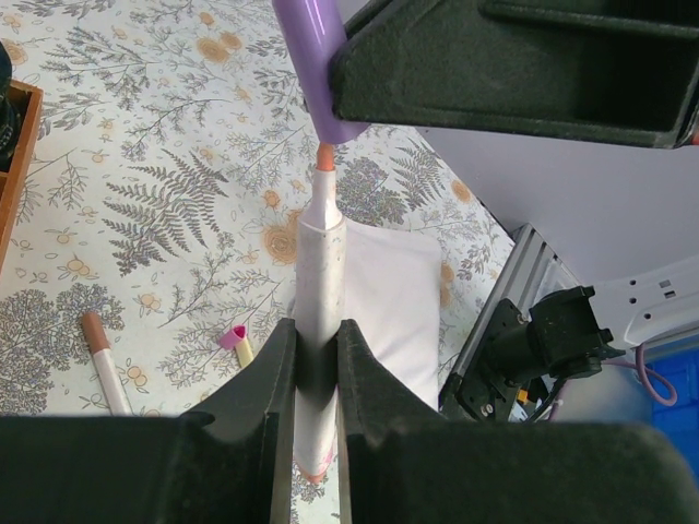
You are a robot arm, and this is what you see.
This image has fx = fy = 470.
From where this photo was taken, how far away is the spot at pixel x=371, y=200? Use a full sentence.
The camera sees the spot at pixel x=371, y=200 at a depth of 60.3 cm.

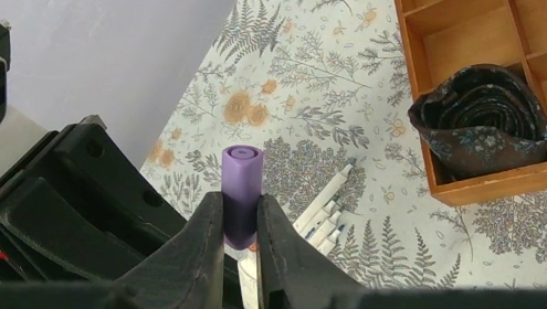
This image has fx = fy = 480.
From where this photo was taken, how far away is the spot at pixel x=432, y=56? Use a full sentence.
The camera sees the spot at pixel x=432, y=56 at a depth of 46.7 cm.

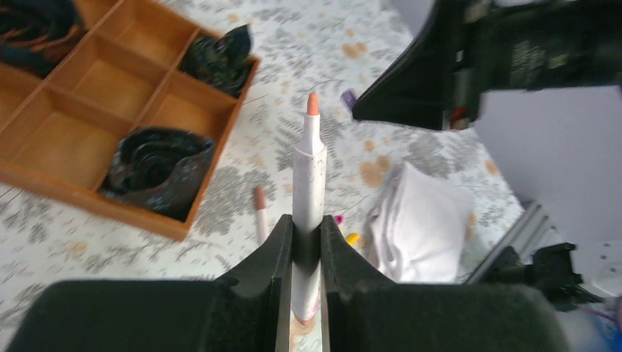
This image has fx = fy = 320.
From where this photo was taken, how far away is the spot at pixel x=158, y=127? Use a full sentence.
The camera sees the spot at pixel x=158, y=127 at a depth of 30.8 cm.

